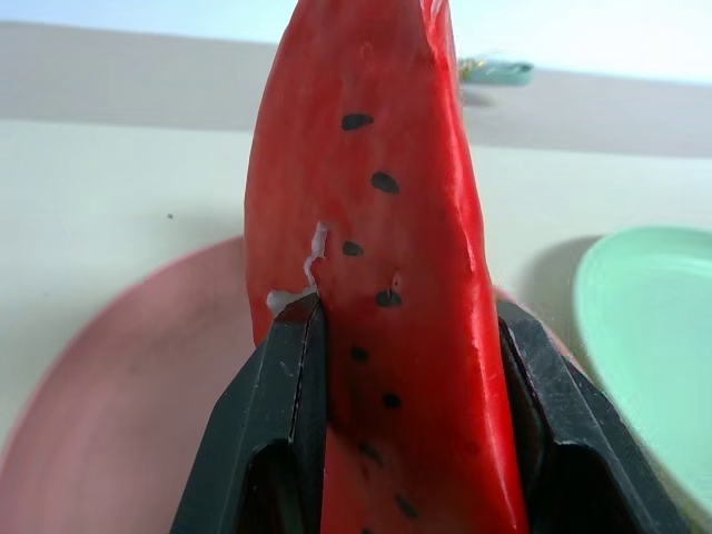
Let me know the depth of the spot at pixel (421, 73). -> 6.4 cm
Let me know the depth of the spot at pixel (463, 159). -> 6.1 cm
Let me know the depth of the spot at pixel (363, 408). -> 7.9 cm
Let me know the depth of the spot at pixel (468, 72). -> 39.0 cm
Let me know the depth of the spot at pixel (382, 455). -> 7.6 cm
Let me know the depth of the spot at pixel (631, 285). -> 25.6 cm
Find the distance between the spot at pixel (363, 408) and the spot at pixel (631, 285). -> 23.8 cm
